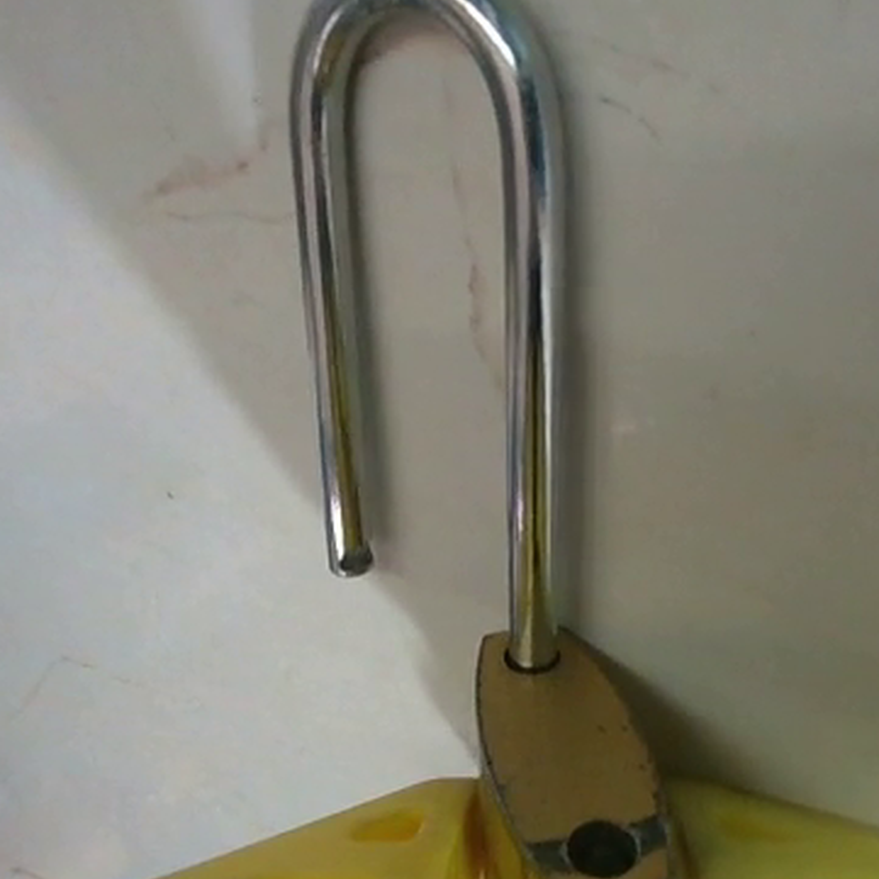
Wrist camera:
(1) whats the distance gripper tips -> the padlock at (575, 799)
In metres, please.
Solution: 0.024 metres
